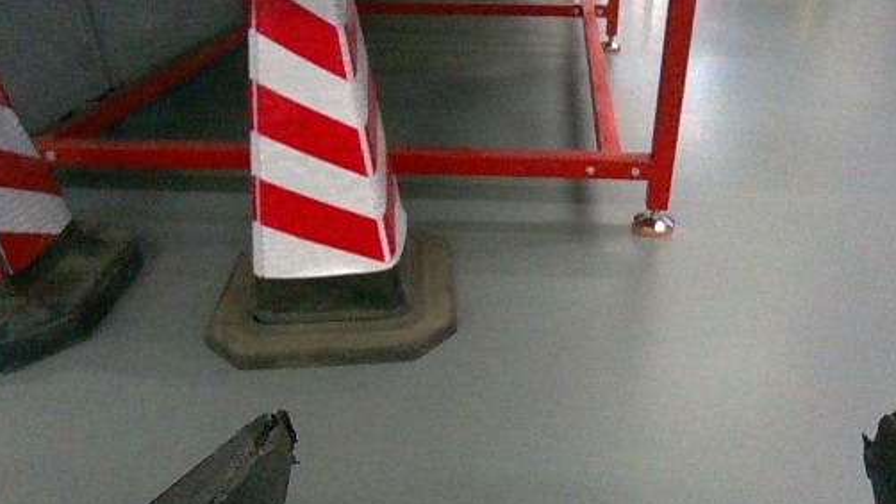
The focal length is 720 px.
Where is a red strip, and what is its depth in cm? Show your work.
Pixel: (279, 18)
Endpoints: (286, 47), (309, 11)
Span in the image = √((309 − 286)² + (47 − 11)²) = 43 px
Actual span ≈ 5.3 cm
Depth = focal length × actual span / span in the image = 720 × 5.3 / 43 = 88.7 cm
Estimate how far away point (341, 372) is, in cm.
99.4
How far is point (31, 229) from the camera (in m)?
1.052
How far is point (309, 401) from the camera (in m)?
0.946
